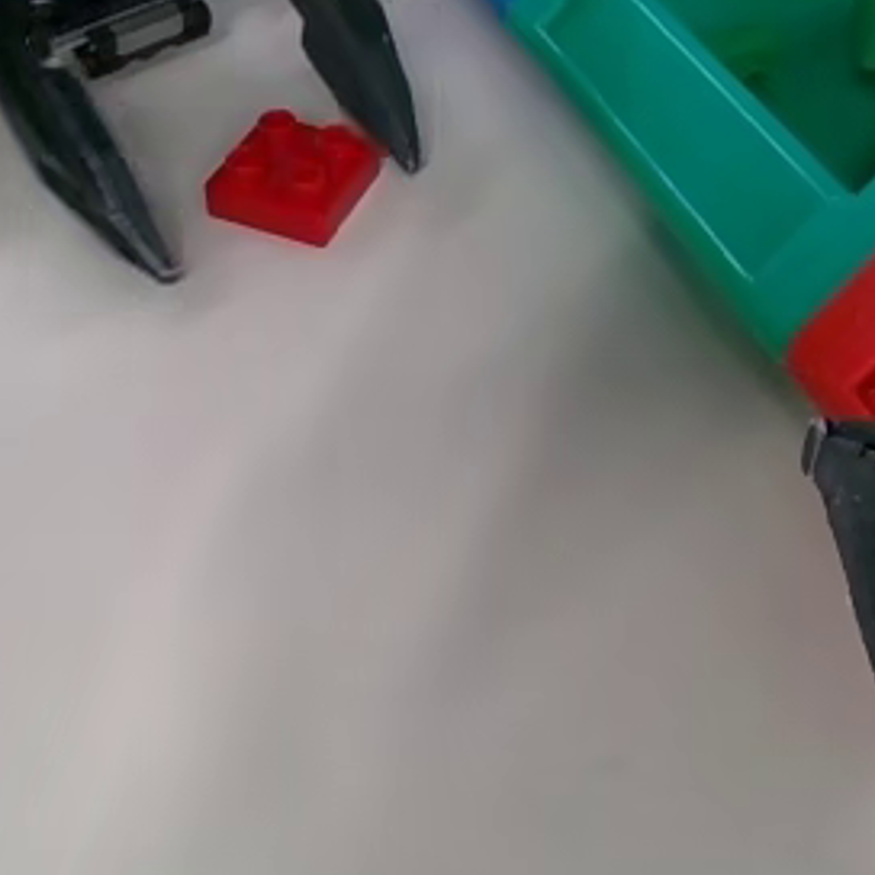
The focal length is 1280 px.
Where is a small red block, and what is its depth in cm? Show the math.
Pixel: (291, 184)
Endpoints: (229, 157), (361, 195)
Apparent size = √((361 − 229)² + (195 − 157)²) = 137 px
True size ≈ 3.2 cm
Depth = focal length × true size ÷ apparent size = 1280 × 3.2 ÷ 137 = 29.9 cm
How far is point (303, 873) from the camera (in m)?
0.20
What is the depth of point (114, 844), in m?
0.20
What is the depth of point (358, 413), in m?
0.26
